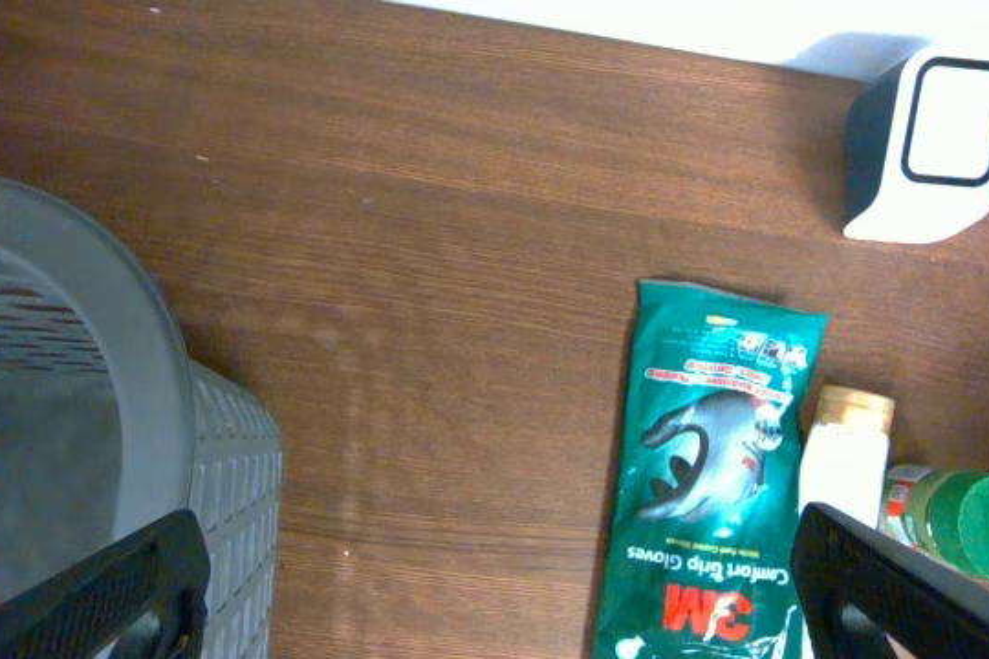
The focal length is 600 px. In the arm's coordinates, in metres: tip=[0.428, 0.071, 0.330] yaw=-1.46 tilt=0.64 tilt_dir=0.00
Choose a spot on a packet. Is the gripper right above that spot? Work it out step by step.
Packet: at (698, 601)
Spot straight below the gripper: (462, 461)
Offset right in the picture: about 0.163 m
Offset up in the picture: about -0.091 m
Picture right, in the arm's axes = (cos(yaw), sin(yaw)) = (cos(-1.46), sin(-1.46)) = (0.111, -0.994)
Picture up, in the arm's axes = (-sin(yaw), cos(yaw)) = (0.994, 0.111)
Move = offset right * picture right + offset up * picture up = 0.163 * (0.111, -0.994) + (-0.091) * (0.994, 0.111) = (-0.072, -0.172) m
Target = tip + move = (0.428, 0.071) + (-0.072, -0.172) = (0.356, -0.101) m
Distance to move = sqrt((-0.072)^2 + (-0.172)^2) = 0.186 m
Lined up (within 0.02 m)? 0.186 >= 0.02, so no
